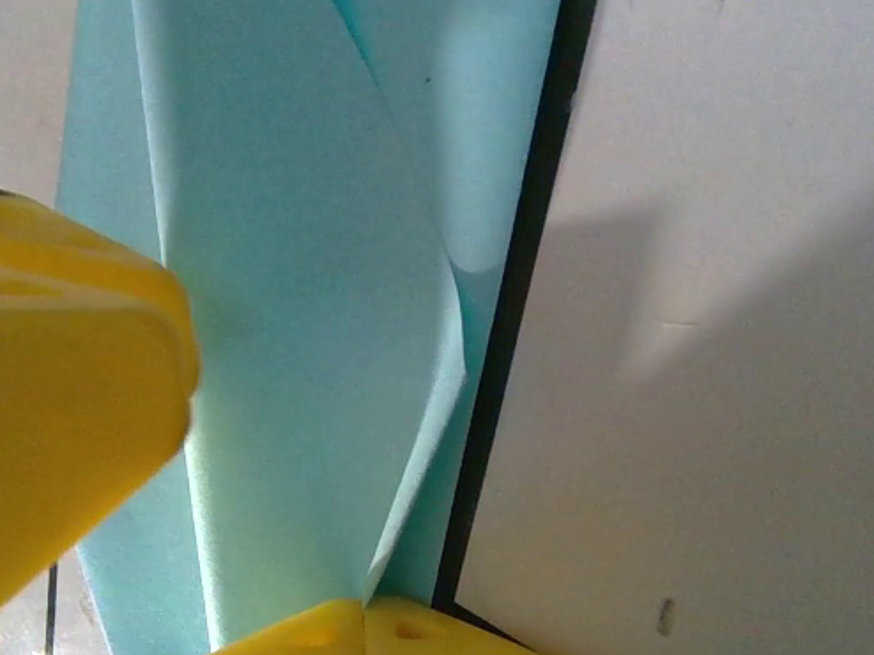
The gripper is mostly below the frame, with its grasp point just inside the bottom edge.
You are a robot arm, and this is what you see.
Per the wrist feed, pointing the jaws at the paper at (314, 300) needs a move up.
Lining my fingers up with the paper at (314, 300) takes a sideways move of 6 millimetres to the left.
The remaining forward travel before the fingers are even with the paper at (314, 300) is 18 millimetres.
